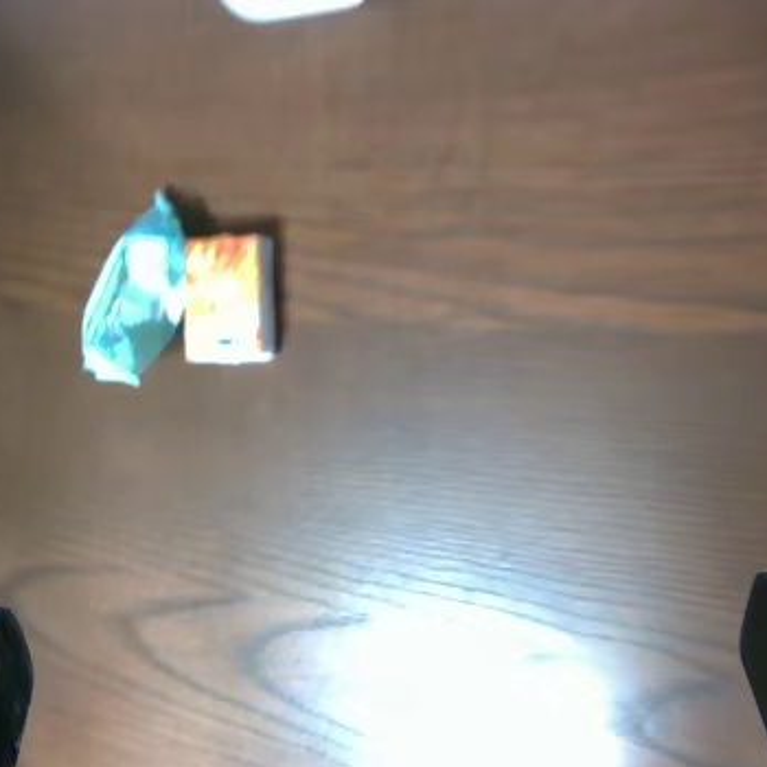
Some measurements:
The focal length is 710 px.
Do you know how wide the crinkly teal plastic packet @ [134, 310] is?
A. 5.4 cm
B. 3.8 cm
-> A
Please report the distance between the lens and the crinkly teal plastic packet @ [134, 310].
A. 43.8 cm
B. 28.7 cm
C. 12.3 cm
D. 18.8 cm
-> A
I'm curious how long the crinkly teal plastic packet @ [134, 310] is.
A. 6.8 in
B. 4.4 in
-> B
